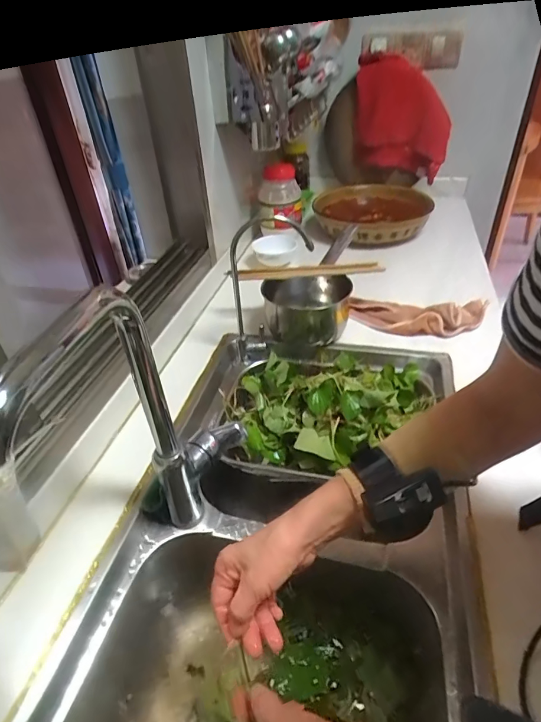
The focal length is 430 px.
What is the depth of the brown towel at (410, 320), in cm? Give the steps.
Edges: (349, 317), (483, 318)
True span ≈ 25.1 cm
Apparent span = √((483 - 349)² + (318 - 317)²) = 134 px
Distance from the camera = focal length × true span / apparent span = 430 × 25.1 / 134 = 80.5 cm
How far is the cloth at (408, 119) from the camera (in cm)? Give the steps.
Edges: (402, 56), (402, 171)
True span ≈ 31.8 cm
Apparent span = 171 - 56 = 115 px
Distance from the camera = focal length × true span / apparent span = 430 × 31.8 / 115 = 118.9 cm
